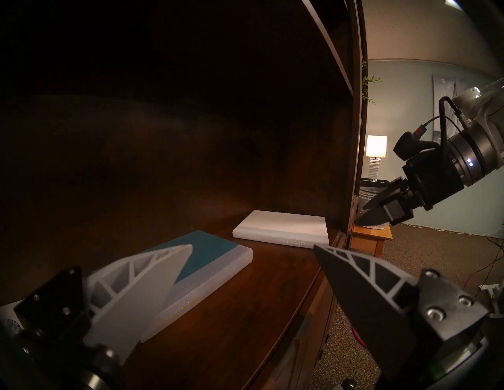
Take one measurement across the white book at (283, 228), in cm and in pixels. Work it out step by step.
Physical size ~ 23.7 cm
Endpoints: (239, 224), (327, 233)
Size in pixels = sqrt((327 - 239)**2 + (233 - 224)**2) = 88 px
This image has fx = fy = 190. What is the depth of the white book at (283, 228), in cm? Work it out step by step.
Depth = focal length * physical size / size in pixels = 190 * 23.7 / 88 = 51.2 cm
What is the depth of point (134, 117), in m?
0.304
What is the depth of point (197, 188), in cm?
45.3
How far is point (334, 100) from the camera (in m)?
0.521
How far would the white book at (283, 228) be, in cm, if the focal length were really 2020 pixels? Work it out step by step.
Depth = focal length * physical size / size in pixels = 2020 * 23.7 / 88 = 544.0 cm
